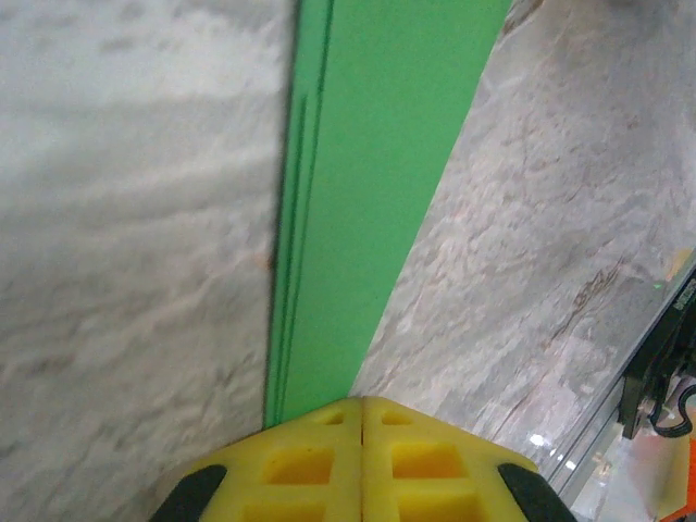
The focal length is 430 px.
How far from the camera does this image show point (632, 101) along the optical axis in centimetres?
15.5

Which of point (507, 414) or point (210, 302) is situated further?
point (507, 414)

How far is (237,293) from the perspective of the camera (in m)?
0.07

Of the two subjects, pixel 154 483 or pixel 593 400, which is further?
pixel 593 400

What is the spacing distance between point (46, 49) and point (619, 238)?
8.16 inches

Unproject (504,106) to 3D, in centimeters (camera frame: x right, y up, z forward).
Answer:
(3.6, 3.7, 10.1)

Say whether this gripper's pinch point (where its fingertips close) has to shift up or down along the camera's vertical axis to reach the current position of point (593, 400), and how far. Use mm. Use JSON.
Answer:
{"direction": "down", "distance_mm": 42}

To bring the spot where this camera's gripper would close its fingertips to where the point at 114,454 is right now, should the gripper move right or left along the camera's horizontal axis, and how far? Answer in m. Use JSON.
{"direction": "left", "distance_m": 0.035}

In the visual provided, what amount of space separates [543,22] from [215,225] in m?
0.09

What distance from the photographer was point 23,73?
0.141ft

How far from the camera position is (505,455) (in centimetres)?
6.6

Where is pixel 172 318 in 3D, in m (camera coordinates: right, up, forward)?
(-0.026, -0.008, 0.061)

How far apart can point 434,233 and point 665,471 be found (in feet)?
2.32

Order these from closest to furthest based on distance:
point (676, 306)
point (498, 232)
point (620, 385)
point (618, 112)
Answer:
point (498, 232) → point (618, 112) → point (620, 385) → point (676, 306)

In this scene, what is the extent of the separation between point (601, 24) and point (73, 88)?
13.8 centimetres

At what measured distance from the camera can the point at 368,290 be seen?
8.6 centimetres

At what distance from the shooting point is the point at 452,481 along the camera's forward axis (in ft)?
0.19

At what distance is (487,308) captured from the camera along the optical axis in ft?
0.40

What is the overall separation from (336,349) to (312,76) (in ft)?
0.16

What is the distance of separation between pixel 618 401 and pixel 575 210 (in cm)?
20.5

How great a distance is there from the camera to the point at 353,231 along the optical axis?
0.08m

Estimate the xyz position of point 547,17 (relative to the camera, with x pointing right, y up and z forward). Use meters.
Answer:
(0.048, 0.060, 0.103)

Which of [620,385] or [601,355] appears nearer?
[601,355]

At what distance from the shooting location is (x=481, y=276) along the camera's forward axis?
4.53 inches

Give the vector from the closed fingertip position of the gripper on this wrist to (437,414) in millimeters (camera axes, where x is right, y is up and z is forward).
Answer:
(22, -8, 27)

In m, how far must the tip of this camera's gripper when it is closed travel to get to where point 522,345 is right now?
0.08

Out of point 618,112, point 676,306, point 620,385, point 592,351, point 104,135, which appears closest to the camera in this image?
point 104,135
